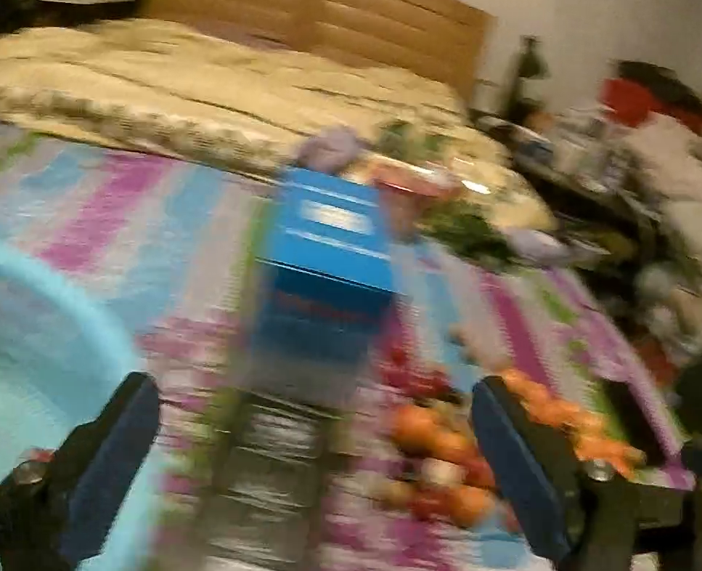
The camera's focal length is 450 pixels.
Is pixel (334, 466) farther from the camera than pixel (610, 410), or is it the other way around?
pixel (610, 410)

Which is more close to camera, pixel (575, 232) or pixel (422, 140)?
pixel (422, 140)

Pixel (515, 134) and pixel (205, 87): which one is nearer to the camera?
pixel (205, 87)

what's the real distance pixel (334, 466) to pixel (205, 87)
roughly 92.1 cm

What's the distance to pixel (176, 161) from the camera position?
roughly 73.0 cm

